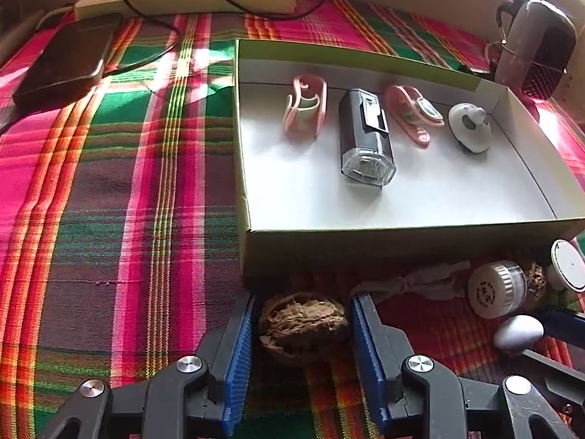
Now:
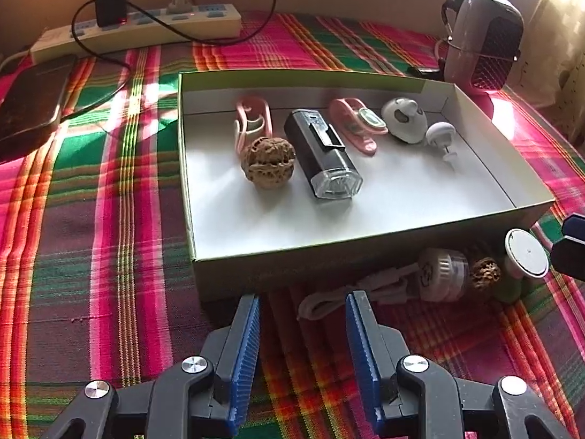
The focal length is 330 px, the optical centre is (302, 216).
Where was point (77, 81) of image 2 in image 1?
[122, 40]
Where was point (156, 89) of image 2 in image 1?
[206, 54]
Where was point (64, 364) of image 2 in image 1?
[83, 330]
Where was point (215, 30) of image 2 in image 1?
[269, 4]
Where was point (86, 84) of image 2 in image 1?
[132, 43]
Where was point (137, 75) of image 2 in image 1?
[187, 39]
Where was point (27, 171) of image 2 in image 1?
[62, 123]
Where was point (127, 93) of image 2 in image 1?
[175, 55]
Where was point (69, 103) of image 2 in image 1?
[113, 59]
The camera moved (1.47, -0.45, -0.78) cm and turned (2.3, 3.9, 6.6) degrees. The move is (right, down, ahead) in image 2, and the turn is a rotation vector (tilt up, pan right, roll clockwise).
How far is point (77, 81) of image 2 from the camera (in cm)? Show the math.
Same point in image 1: (122, 40)
Lens distortion: too large to triangulate
Estimated depth ≈ 24.4 cm
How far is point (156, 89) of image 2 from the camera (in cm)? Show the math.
Same point in image 1: (206, 54)
Lens distortion: too large to triangulate
Estimated depth ≈ 24.1 cm
